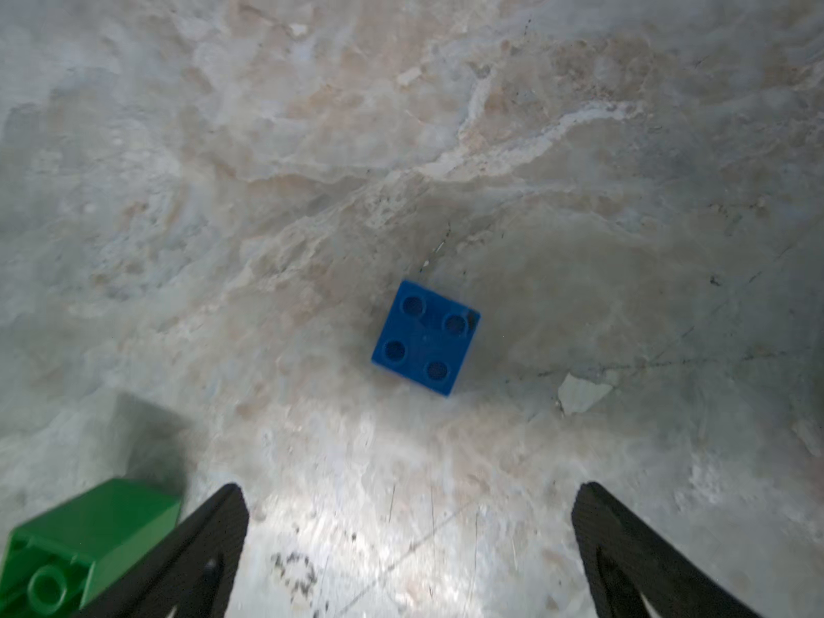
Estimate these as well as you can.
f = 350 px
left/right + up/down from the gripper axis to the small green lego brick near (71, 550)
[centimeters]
11.2 cm to the left and 3.3 cm down.
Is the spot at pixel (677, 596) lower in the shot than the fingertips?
Yep.
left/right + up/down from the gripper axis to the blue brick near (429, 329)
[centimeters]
0.9 cm to the right and 2.3 cm up.
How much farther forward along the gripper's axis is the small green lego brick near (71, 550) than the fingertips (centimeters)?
0.7 cm.
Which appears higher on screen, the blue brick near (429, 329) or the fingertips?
The blue brick near (429, 329).
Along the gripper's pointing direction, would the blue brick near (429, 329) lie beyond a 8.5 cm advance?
Nope.
